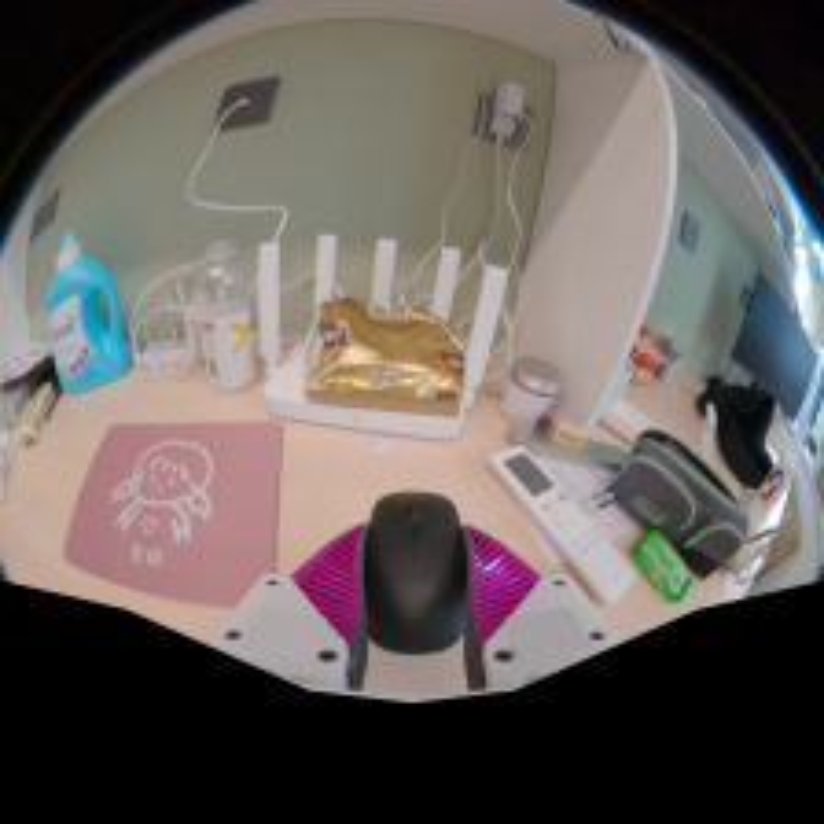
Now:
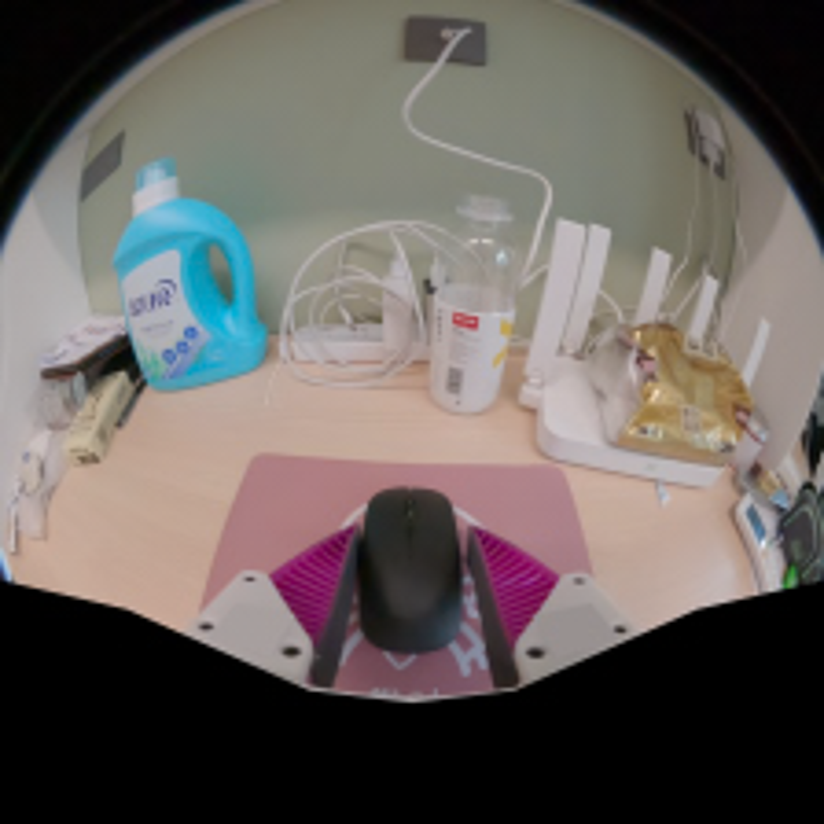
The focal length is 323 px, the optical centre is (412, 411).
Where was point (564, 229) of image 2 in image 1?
[265, 251]
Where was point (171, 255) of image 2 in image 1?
[74, 299]
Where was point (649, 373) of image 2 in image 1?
[331, 340]
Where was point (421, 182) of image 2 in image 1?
[216, 228]
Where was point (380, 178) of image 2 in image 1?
[193, 230]
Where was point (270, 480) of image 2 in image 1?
[114, 438]
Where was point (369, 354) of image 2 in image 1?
[184, 358]
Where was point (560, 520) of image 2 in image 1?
[265, 456]
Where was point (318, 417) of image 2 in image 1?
[146, 402]
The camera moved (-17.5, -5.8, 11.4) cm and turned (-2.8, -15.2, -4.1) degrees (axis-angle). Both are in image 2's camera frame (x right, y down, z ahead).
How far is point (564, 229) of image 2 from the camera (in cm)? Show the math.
Same point in image 1: (265, 251)
Lens distortion: too large to triangulate
Depth ≈ 18.6 cm
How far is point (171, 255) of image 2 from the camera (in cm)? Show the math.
Same point in image 1: (74, 299)
Lens distortion: too large to triangulate
Depth ≈ 21.8 cm
